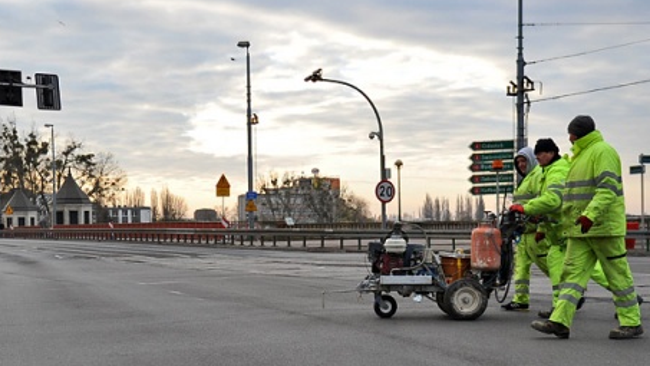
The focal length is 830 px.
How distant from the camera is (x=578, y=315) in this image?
29.7ft

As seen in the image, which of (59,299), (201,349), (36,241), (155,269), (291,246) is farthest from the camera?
(36,241)

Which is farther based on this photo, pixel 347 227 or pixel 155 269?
pixel 347 227

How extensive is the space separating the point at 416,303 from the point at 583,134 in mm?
3665

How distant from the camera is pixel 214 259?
26.4 meters

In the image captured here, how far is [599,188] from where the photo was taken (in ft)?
24.3

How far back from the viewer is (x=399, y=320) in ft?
28.8

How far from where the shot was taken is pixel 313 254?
30049 millimetres

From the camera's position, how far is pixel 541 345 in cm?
705

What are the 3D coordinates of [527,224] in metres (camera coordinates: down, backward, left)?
(0.44, -8.77, -2.12)

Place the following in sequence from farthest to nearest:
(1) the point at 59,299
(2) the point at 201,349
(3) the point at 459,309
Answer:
(1) the point at 59,299
(3) the point at 459,309
(2) the point at 201,349

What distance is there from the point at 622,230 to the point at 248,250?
27.8 meters

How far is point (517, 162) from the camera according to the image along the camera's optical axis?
389 inches

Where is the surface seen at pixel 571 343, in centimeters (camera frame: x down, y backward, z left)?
(137, -715, -211)

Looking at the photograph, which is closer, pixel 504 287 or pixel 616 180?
pixel 616 180

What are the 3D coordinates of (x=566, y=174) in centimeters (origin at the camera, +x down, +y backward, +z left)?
(-9, -861, -249)

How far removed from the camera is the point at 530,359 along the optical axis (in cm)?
639

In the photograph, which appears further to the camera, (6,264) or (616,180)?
(6,264)

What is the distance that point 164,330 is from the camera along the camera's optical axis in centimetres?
833

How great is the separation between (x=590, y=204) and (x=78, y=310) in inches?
254

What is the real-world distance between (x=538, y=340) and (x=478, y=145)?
23327mm

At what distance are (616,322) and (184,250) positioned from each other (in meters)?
28.2

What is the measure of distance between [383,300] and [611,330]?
2.43 m
